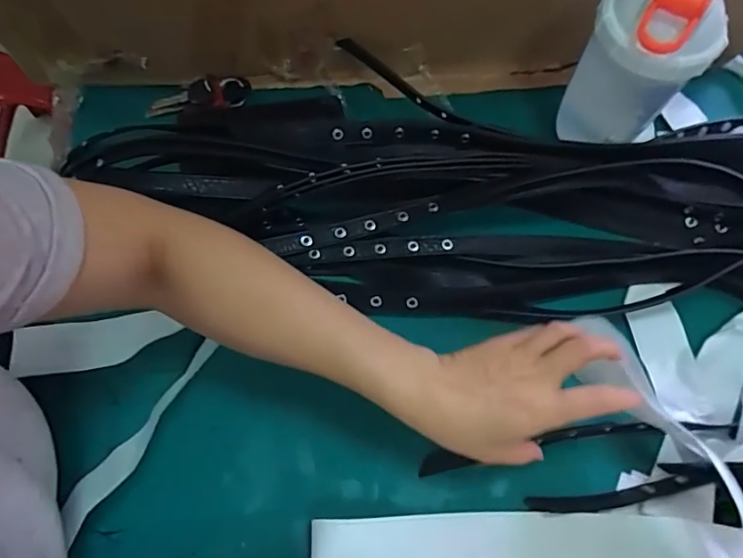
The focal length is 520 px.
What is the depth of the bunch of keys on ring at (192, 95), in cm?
53.2
